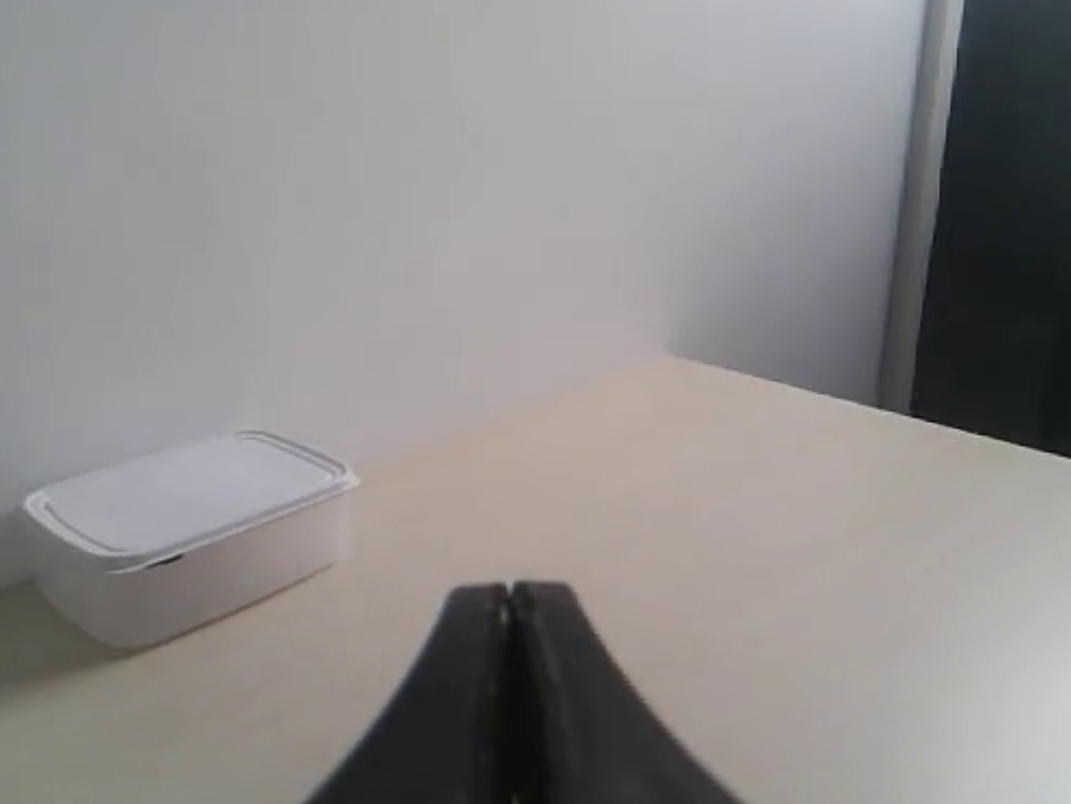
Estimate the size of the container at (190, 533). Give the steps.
True size ~ 19.6 cm
Edge pixels: (37, 584), (349, 492)
Apparent size = sqrt((349 - 37)**2 + (584 - 492)**2) = 325 px
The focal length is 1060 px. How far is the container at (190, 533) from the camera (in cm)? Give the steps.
Distance from the camera = focal length * true size / apparent size = 1060 * 19.6 / 325 = 63.9 cm
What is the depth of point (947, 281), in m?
1.548
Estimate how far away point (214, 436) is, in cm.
76.4
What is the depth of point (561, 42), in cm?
90.8
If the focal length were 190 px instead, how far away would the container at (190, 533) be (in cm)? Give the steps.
Distance from the camera = focal length * true size / apparent size = 190 * 19.6 / 325 = 11.5 cm
